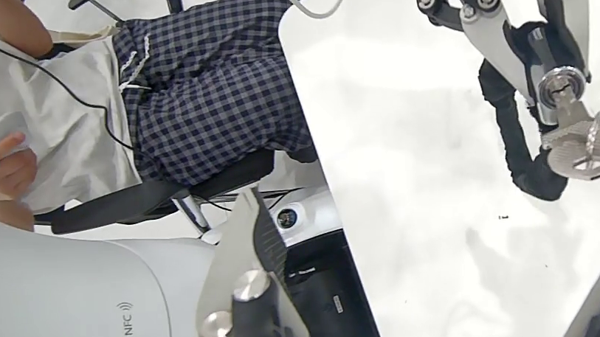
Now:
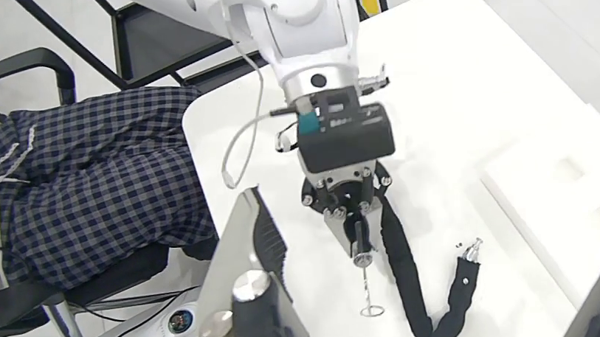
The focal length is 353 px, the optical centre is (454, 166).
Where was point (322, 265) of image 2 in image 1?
[411, 187]
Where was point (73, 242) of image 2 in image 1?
[193, 144]
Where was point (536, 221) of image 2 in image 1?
out of view
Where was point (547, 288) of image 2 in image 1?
out of view
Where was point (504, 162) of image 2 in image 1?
out of view
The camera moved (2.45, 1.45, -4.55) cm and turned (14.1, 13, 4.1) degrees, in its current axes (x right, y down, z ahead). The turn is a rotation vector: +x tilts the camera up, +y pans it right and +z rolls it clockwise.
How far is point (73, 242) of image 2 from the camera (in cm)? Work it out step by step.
Match in image 1: (193, 144)
Lens distortion: too large to triangulate
Estimated depth ≈ 55.4 cm
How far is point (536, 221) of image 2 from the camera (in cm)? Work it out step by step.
Match in image 1: out of view, so can't triangulate
Estimated depth ≈ 47.9 cm
